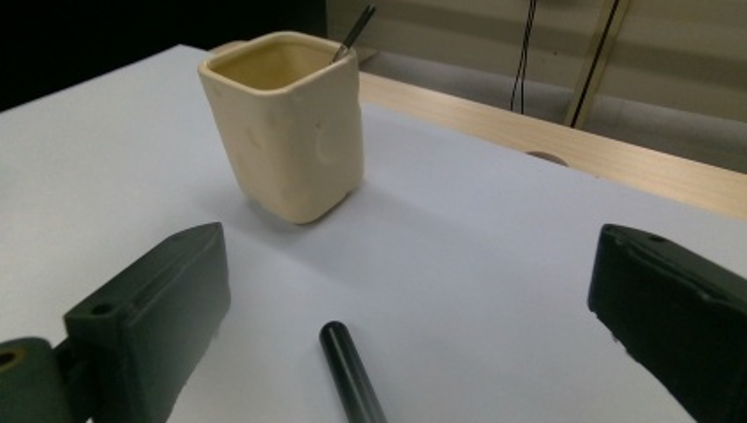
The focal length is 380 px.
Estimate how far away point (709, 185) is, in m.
0.329
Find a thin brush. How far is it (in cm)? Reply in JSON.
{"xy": [353, 32], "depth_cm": 23.4}
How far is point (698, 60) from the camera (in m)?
1.097
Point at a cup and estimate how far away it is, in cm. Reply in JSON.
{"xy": [288, 124], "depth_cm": 22.2}
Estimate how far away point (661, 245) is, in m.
0.077
